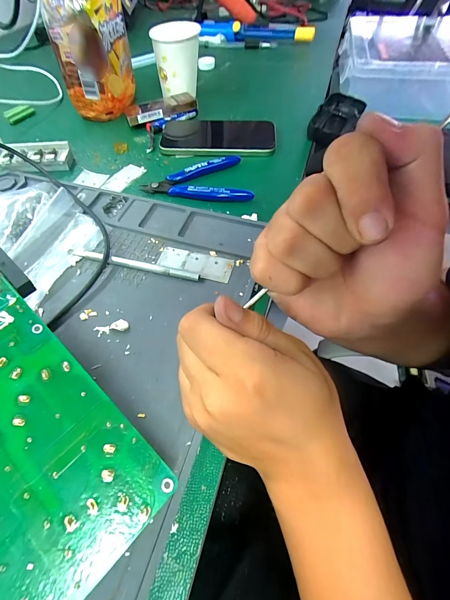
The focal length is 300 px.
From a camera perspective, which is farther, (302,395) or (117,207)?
(117,207)

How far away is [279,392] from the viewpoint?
0.148 meters

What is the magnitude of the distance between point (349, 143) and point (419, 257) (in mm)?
60

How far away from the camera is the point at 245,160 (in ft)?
1.269

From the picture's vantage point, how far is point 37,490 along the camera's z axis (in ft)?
0.443

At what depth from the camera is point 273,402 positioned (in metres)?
0.148

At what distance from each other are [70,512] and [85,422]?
0.134 ft

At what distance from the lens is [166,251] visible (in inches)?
11.28

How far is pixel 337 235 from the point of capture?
0.465 feet

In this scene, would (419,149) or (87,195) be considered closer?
(419,149)

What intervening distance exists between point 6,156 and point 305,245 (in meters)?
0.400

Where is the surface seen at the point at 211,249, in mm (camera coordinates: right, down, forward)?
(-16, -48, 288)

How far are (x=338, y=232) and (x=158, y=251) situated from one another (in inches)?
7.35

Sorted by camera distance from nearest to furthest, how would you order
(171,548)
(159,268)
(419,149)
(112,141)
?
1. (419,149)
2. (171,548)
3. (159,268)
4. (112,141)

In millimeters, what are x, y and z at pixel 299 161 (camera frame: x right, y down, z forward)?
(103, -204, 466)

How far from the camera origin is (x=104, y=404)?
0.527 feet

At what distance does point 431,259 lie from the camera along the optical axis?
149mm

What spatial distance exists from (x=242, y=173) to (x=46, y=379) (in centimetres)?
32.5

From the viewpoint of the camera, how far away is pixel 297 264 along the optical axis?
0.490 feet

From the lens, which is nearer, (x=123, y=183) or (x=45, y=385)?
(x=45, y=385)

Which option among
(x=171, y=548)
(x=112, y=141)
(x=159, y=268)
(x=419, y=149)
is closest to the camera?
(x=419, y=149)

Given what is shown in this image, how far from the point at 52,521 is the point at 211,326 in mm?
120

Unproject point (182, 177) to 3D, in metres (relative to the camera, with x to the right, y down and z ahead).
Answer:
(-0.053, -0.143, 0.351)
